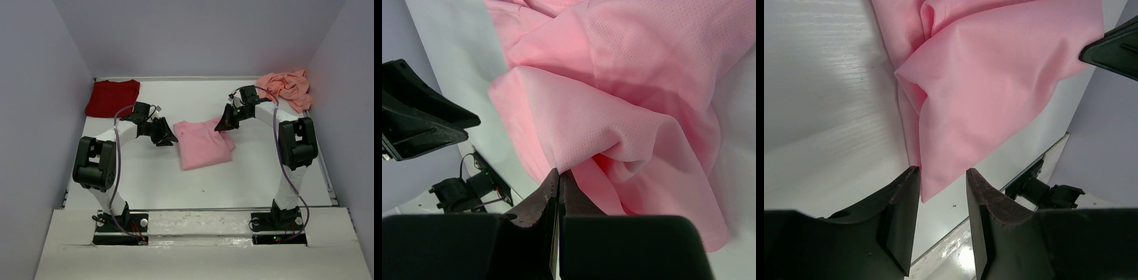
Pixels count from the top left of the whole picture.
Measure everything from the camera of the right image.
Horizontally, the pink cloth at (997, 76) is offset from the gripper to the right.
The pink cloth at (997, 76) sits 21.1 centimetres from the camera.
